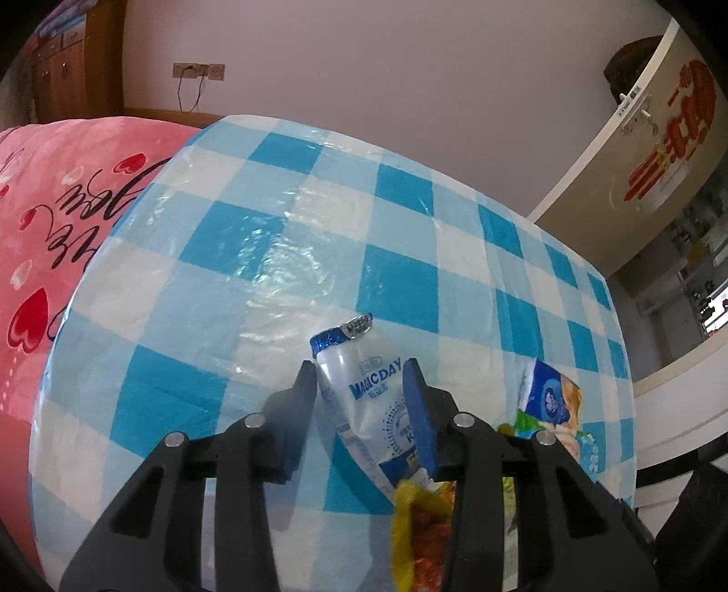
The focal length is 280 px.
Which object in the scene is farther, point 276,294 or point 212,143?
point 212,143

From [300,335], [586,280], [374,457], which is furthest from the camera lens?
[586,280]

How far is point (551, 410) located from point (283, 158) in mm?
294

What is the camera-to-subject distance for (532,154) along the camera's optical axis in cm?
101.5

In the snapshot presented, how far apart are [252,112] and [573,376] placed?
152.2 centimetres

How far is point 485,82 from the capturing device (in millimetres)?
809

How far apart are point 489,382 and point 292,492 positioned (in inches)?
5.47

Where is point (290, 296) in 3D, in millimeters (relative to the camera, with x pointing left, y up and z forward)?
(39, 0, 155)

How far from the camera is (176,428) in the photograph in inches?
3.97

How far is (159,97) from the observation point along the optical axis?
3.128ft

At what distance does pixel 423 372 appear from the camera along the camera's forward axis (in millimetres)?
158

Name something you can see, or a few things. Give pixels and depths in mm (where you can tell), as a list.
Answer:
- door (637, 137)
- white plastic drink bottle (364, 401): 106 mm
- yellow snack wrapper (418, 524)

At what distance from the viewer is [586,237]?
95.1cm

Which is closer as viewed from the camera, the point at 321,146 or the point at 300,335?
the point at 300,335

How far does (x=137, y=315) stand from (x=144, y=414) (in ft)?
0.178

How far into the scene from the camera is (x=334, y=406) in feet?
0.362

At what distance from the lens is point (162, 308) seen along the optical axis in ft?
0.410

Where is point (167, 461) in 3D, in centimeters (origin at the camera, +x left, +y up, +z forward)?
(5.4, -4.6, 5.4)
